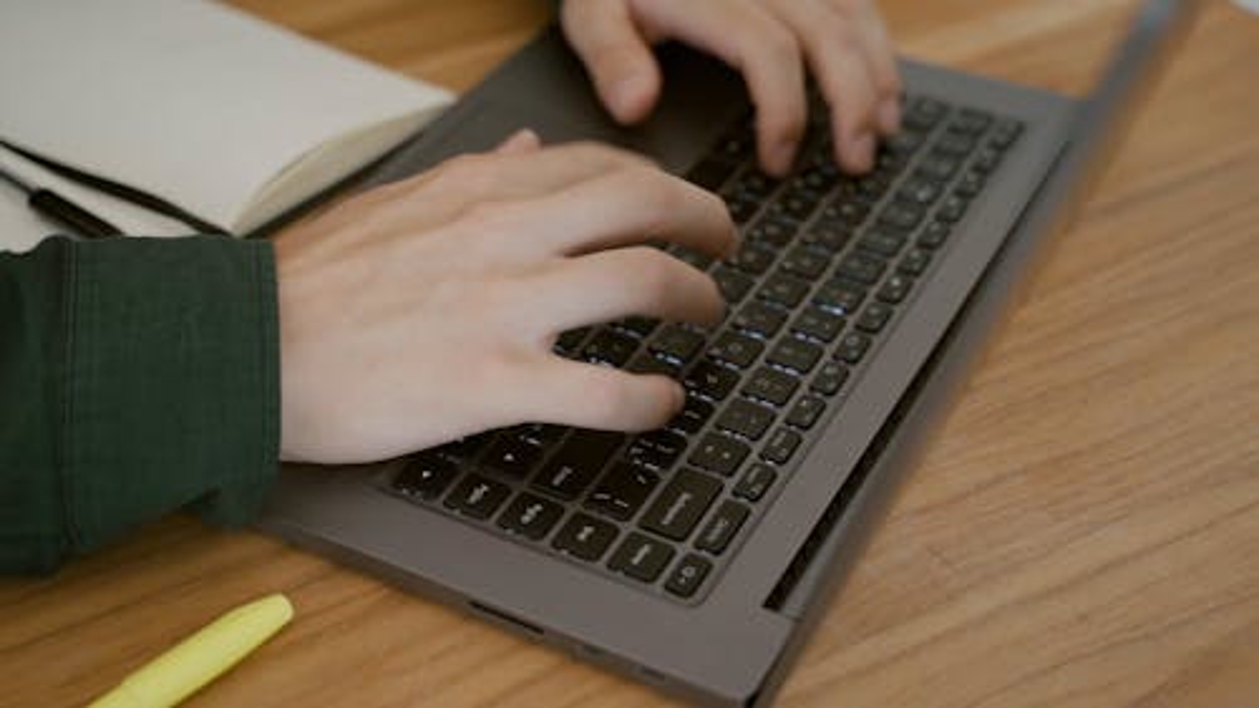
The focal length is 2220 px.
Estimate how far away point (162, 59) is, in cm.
97.4
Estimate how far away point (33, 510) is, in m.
0.76
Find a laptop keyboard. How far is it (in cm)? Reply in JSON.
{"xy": [731, 369], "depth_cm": 83.9}
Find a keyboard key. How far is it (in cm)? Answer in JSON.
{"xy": [577, 462], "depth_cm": 79.9}
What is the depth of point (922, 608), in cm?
77.0
